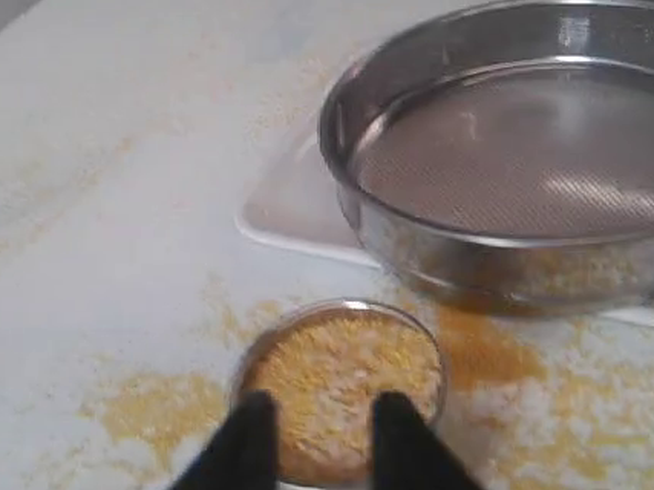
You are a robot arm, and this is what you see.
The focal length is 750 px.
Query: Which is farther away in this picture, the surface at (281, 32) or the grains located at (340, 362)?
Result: surface at (281, 32)
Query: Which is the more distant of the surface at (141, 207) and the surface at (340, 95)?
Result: surface at (141, 207)
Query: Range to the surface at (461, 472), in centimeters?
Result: 9.1
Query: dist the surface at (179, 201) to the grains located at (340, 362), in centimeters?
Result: 22.3
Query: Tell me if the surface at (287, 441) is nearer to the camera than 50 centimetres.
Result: yes
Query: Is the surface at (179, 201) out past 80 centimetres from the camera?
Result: no
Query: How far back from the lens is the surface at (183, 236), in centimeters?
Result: 40.3
